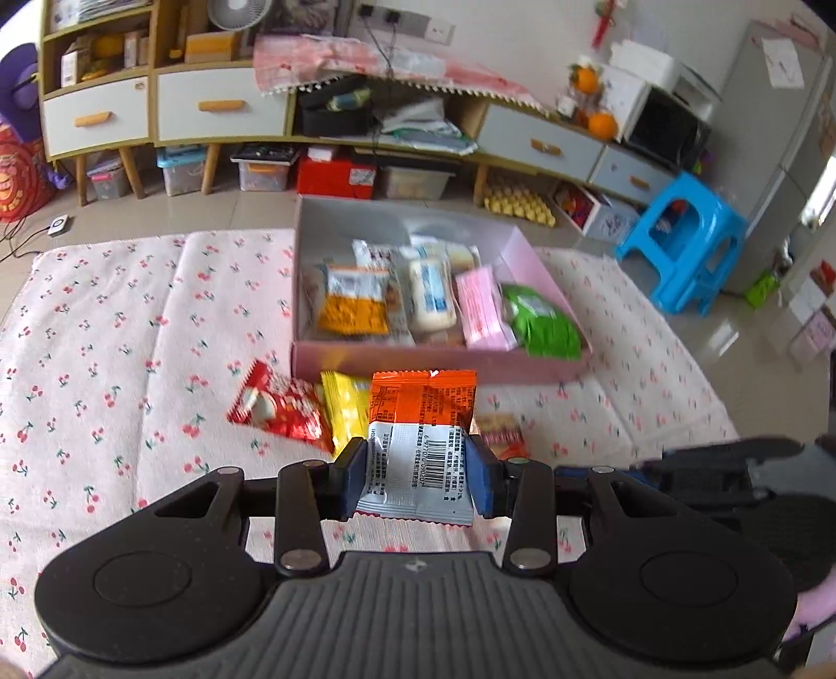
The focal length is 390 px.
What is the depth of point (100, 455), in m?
0.19
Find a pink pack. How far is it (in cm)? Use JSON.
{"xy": [480, 303], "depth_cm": 31.5}
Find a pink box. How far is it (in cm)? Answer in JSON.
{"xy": [329, 225], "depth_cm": 37.8}
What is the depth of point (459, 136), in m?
1.00
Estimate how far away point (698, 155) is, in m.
1.10
